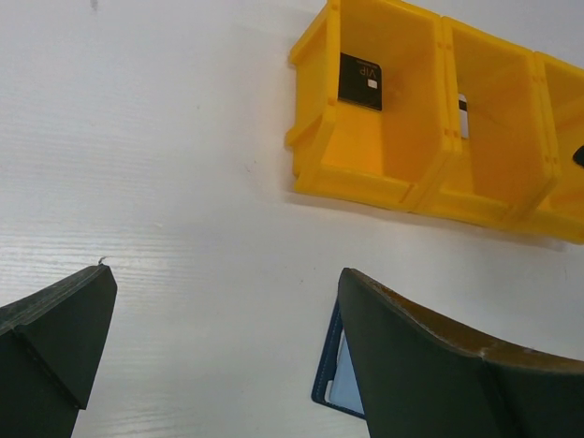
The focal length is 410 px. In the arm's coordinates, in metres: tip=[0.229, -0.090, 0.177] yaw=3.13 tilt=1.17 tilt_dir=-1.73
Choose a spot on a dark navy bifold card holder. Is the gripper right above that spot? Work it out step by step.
Dark navy bifold card holder: pixel (335, 390)
Spot straight below the gripper: (160, 304)
Error right in the picture ≈ 0.146 m
Error up in the picture ≈ -0.066 m
Picture right, in the arm's axes = (cos(yaw), sin(yaw)) = (cos(3.13), sin(3.13)) = (-1.000, 0.012)
Picture up, in the arm's axes = (-sin(yaw), cos(yaw)) = (-0.012, -1.000)
Move = error right × picture right + error up × picture up = 0.146 × (-1.000, 0.012) + (-0.066) × (-0.012, -1.000) = (-0.145, 0.068) m
Target = tip + move = (0.229, -0.090) + (-0.145, 0.068) = (0.084, -0.022) m
Length of the move = √((-0.145)² + 0.068²) = 0.160 m
Lined up (within 0.02 m)? 0.160 ≥ 0.02, so no
